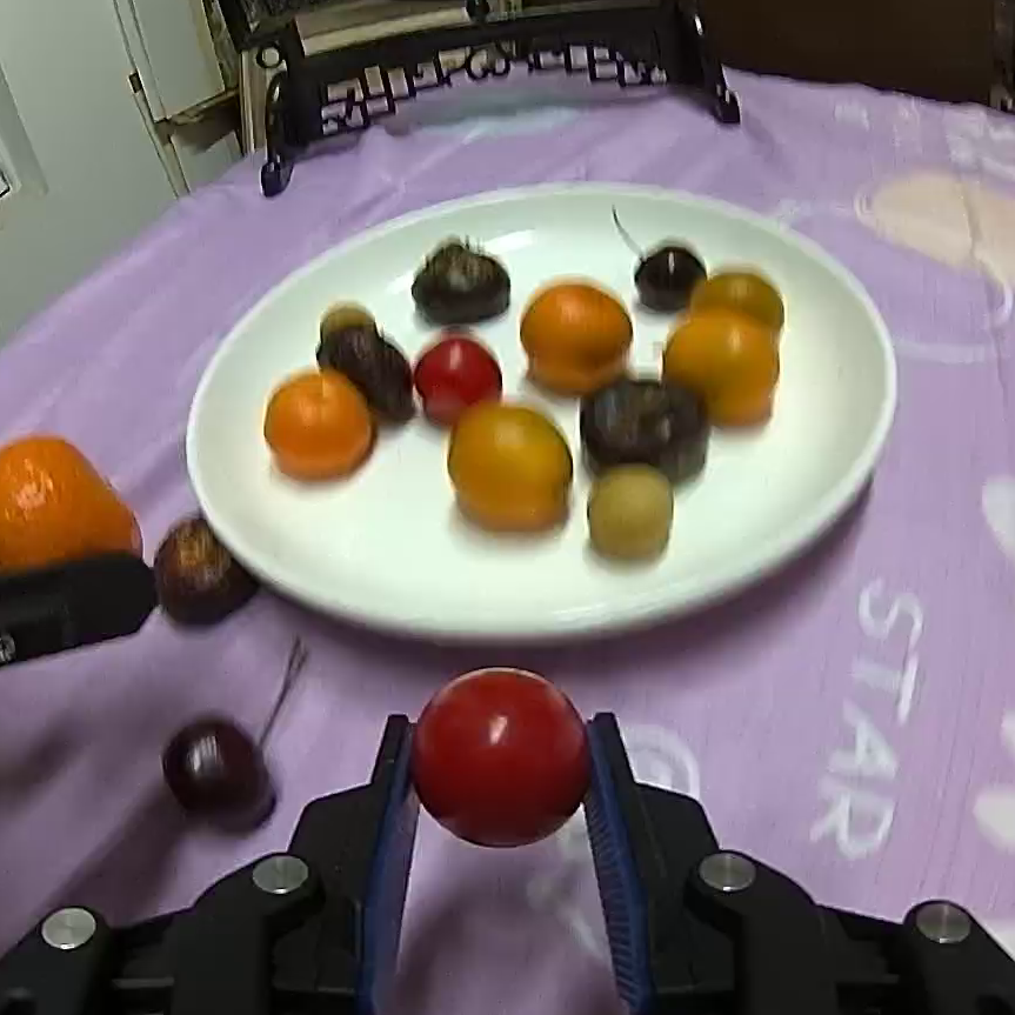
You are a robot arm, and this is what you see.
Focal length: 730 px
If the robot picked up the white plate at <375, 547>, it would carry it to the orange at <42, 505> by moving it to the left in the frame.
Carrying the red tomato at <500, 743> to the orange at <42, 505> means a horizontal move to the left in the frame.
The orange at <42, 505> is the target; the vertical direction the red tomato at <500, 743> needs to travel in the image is up.
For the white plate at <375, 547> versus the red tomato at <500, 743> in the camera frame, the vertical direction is up.
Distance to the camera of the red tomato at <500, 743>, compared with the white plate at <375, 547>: closer.
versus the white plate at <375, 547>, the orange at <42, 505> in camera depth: closer
